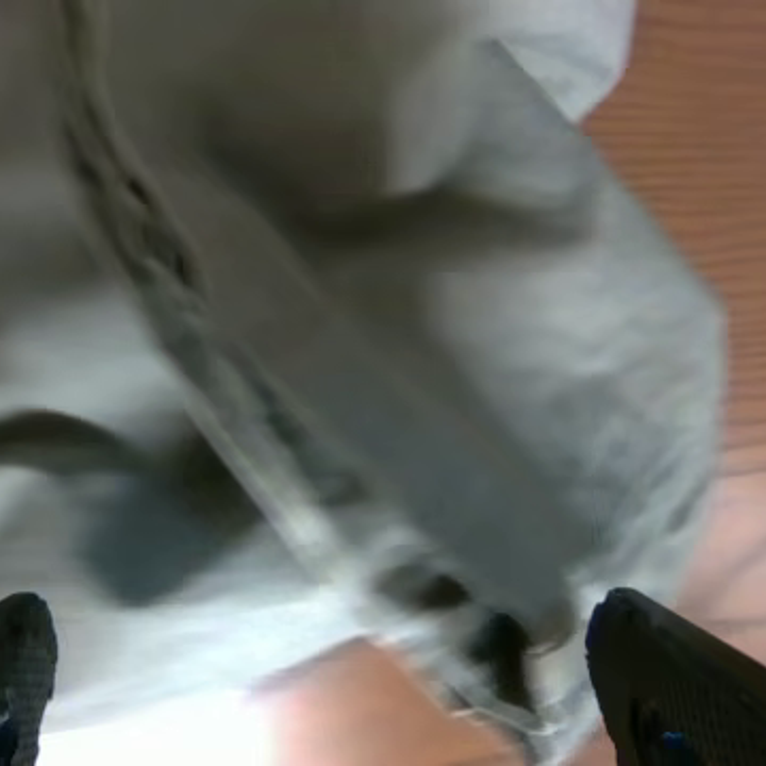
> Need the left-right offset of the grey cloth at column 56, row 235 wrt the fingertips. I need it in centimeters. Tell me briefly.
Around 5.4 cm left.
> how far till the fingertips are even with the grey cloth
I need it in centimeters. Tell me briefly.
That'd be 6.9 cm.
